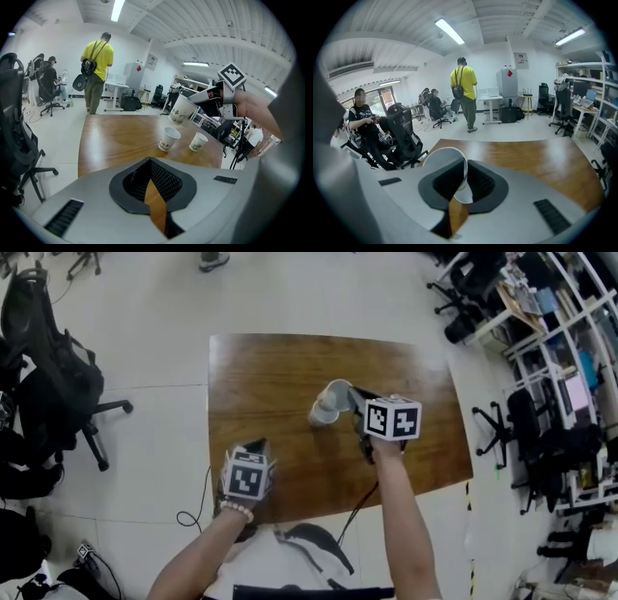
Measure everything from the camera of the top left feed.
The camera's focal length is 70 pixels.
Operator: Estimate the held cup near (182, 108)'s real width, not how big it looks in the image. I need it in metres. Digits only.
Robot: 0.060
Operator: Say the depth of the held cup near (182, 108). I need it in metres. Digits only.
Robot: 0.200
